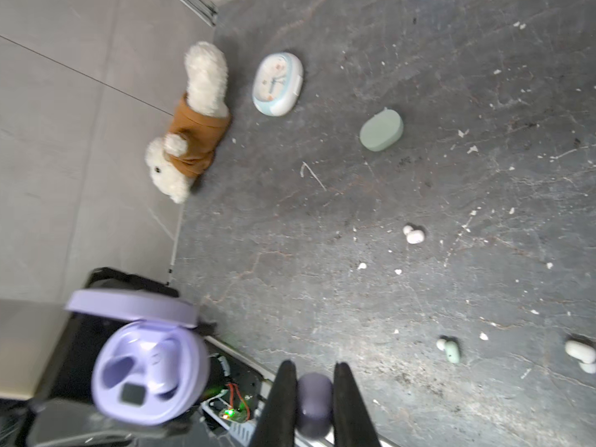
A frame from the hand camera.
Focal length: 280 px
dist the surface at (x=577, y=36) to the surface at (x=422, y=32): 17.1 cm
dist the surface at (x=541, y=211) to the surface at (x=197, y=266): 60.1 cm
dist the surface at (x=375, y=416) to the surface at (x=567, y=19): 49.0 cm
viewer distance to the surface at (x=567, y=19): 27.9 cm
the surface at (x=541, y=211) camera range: 27.8 cm
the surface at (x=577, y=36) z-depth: 27.3 cm
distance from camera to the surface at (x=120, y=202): 66.7 cm
